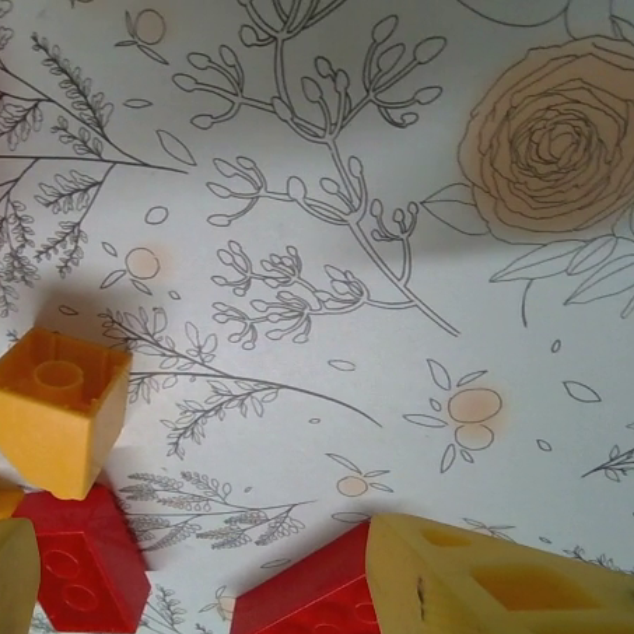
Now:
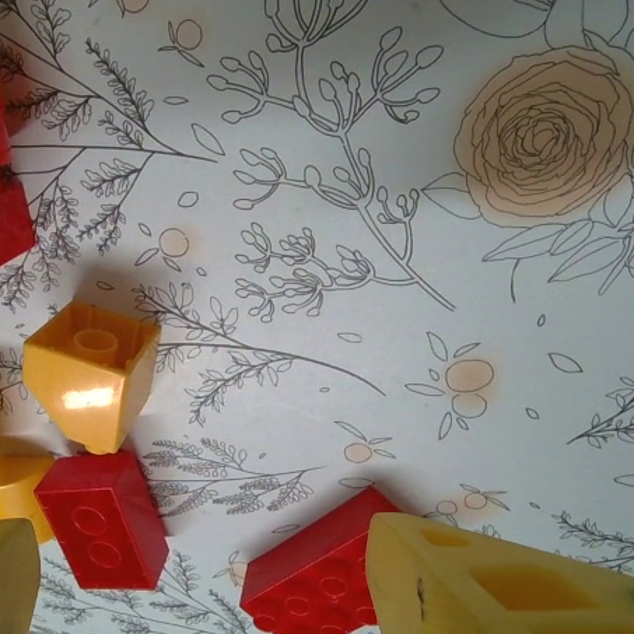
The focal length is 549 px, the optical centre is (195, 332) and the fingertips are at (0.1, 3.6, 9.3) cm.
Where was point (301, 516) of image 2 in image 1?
[292, 550]
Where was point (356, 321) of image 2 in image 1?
[348, 347]
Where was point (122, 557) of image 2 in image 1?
[98, 601]
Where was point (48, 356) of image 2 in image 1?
[3, 396]
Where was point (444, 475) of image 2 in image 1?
[446, 509]
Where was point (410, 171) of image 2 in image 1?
[408, 182]
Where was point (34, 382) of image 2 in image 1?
out of view
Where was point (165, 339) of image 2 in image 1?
[138, 367]
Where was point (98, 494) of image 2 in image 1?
[69, 538]
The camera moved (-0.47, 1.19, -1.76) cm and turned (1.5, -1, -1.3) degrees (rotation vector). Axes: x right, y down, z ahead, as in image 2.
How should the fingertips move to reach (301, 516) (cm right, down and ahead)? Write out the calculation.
Same point in image 1: (292, 550)
Lens distortion: small
Corrected for the turn = (292, 550) rotated by (-1.5, 1, 1.3) degrees = (298, 570)
Parallax in y = 570 - 516 = 54 px
Pixels from centre = 570 - 332 = 238 px
Depth = (focal length · move down - pixels from centre · move ahead) / parallax = (549 · 1.19 - 238 · (-1.76)) / 54 = (653.31 - (-418.88)) / 54 = 1072.19 / 54 = 19.9 cm
Right of the camera = (x - centre x) · depth / focal length = (301 - 195) · 19.9 / 549 = 3.8 cm
Down from the camera = (y - centre y) · depth / focal length = (516 - 332) · 19.9 / 549 = 6.7 cm
Offset = (right, down, depth) - fingertips = (3.8, 6.7, 19.9) - (0.1, 3.6, 9.3) = (3.7, 3.1, 10.6) cm
Between the fingers? no
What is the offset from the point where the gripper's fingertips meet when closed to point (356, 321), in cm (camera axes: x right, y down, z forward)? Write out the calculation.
Same point in image 1: (348, 347)
Lens distortion: small
Corrected for the turn = (348, 347) rotated by (-1.5, 1, 1.3) degrees = (358, 365)
Parallax in y = 365 - 321 = 44 px
Pixels from centre = 365 - 332 = 33 px
Depth = (focal length · move down - pixels from centre · move ahead) / parallax = (549 · 1.19 - 33 · (-1.76)) / 44 = (653.31 - (-58.08)) / 44 = 711.39 / 44 = 16.2 cm
Right of the camera = (x - centre x) · depth / focal length = (356 - 195) · 16.2 / 549 = 4.8 cm
Down from the camera = (y - centre y) · depth / focal length = (321 - 332) · 16.2 / 549 = -0.3 cm
Offset = (right, down, depth) - fingertips = (4.8, -0.3, 16.2) - (0.1, 3.6, 9.3) = (4.7, -3.9, 6.9) cm
Between the fingers? no
